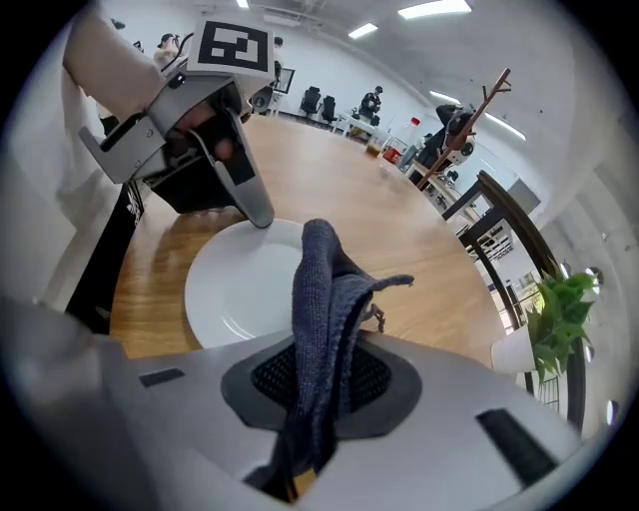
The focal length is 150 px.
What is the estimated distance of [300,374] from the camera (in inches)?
2.74

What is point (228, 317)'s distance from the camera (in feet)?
0.337

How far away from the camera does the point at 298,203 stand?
21.3 centimetres

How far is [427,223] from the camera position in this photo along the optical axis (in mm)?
373

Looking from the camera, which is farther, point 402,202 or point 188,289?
point 402,202

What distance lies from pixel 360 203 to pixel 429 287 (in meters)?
0.197

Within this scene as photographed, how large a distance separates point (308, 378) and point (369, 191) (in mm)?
360

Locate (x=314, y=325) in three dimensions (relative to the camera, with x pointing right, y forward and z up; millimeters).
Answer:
(-5, 75, -38)

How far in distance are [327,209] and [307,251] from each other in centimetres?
15.4

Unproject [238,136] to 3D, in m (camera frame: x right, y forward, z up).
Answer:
(-0.063, 0.086, 0.087)

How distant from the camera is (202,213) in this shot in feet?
0.475

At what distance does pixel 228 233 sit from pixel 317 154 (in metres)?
0.339

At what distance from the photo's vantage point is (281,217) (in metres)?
0.187

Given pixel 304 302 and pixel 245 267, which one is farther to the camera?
pixel 245 267

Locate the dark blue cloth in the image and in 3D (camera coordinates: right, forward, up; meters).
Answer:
(321, 290), at (-0.001, 0.081, -0.020)

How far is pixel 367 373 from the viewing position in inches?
2.55

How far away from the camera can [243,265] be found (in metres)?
0.130
